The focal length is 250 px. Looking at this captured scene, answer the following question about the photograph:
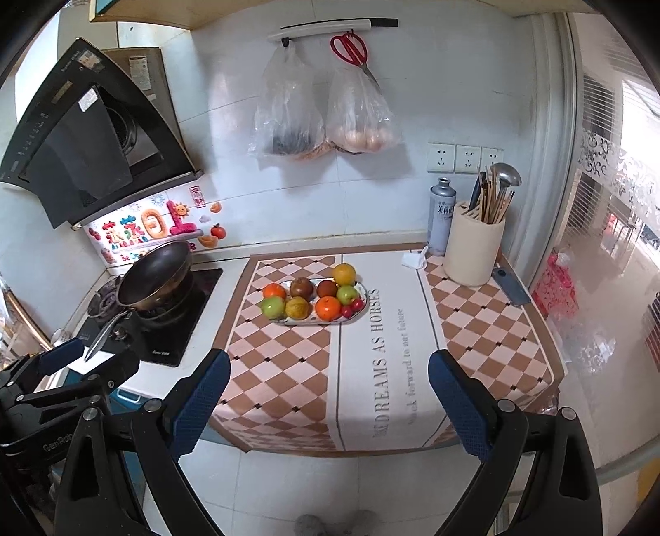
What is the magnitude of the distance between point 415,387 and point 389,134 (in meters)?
0.579

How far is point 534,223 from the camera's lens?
1.939ft

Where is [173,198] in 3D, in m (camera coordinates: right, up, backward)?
(-0.552, 0.290, -0.759)

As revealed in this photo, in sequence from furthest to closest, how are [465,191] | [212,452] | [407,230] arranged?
[212,452], [407,230], [465,191]

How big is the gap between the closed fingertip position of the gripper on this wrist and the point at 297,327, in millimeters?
520

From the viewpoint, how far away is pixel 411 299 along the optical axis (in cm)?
65.3

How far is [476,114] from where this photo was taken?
1.720 feet

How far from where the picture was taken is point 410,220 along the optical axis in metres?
0.798

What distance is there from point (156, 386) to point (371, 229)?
81.6 cm

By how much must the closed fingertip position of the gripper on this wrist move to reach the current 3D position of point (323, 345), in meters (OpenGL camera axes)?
(-0.012, -0.117, -0.457)

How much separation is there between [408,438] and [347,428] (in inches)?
7.42

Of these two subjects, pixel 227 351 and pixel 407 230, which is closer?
pixel 227 351

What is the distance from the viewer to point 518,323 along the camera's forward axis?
1.729 feet

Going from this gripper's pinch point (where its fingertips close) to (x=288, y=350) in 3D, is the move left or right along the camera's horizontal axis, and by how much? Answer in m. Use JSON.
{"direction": "left", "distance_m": 0.094}

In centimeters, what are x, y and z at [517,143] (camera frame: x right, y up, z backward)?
(60.0, 43.3, -55.2)

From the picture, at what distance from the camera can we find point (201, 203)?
77.6 cm

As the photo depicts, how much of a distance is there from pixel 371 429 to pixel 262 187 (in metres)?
0.726

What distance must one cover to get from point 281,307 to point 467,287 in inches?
20.42

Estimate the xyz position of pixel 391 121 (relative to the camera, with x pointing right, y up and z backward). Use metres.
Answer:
(0.151, 0.379, -0.509)

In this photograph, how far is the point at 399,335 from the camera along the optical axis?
576 millimetres

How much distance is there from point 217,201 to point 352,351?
63.8cm

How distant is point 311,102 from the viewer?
50.3 centimetres

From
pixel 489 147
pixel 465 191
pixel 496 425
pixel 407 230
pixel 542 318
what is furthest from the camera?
pixel 407 230

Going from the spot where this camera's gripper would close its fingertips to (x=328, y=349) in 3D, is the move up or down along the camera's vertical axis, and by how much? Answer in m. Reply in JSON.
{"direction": "down", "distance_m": 0.125}

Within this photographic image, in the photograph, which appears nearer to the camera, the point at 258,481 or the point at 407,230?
the point at 407,230

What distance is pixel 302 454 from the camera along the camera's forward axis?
0.671 metres

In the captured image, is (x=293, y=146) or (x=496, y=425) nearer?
(x=496, y=425)
